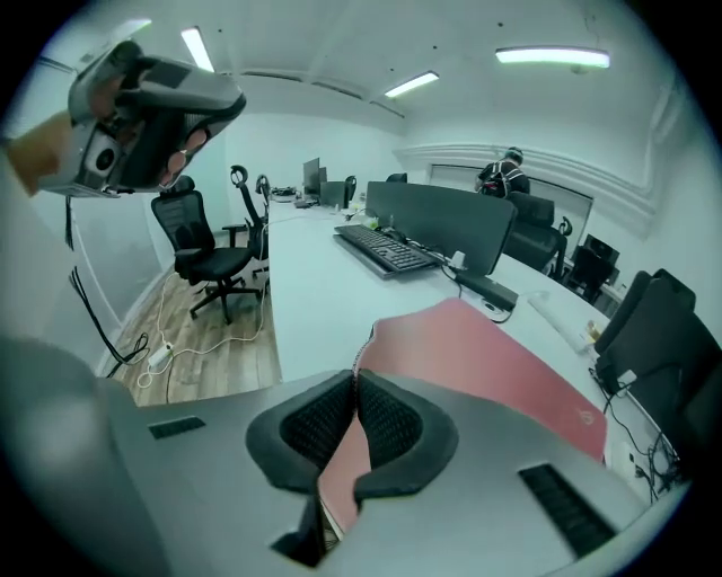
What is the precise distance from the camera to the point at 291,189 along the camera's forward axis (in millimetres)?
1948

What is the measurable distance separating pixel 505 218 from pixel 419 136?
4716 mm

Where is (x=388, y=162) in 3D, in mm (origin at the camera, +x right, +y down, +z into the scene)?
(784, -3239, 3833)

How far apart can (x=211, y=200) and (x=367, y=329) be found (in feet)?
12.747

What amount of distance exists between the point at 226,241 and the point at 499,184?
4.109m

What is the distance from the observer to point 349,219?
1038 mm

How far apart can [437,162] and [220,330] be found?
499.5 centimetres

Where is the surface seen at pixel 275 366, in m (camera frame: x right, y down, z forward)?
(-0.506, 0.492, 0.923)

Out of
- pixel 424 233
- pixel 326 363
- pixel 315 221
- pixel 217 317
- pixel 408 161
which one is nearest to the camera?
pixel 326 363

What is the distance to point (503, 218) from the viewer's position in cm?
37.4

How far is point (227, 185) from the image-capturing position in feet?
8.043

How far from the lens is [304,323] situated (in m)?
0.280

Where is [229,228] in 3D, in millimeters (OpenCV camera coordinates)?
(-1132, -513, 1240)

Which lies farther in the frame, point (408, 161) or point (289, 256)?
point (408, 161)

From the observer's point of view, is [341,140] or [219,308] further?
[341,140]

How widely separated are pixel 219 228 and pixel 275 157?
1.778m

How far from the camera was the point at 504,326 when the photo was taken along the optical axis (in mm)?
309

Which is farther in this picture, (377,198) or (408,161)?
(408,161)

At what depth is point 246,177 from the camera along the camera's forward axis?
109.1 centimetres

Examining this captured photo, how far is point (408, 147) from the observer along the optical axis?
3.253 m

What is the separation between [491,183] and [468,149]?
1982 millimetres

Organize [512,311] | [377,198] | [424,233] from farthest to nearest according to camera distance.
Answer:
[377,198]
[424,233]
[512,311]

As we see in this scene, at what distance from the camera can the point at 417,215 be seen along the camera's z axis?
25.99 inches
